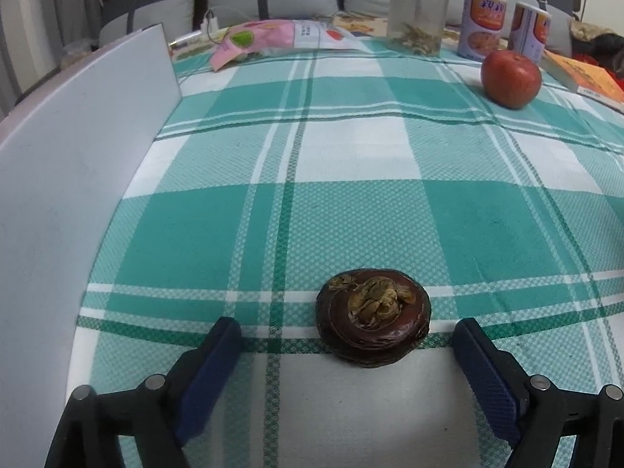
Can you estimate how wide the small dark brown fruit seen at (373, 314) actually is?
about 4.1 centimetres
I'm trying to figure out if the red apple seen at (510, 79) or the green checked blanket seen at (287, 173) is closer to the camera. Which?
the green checked blanket
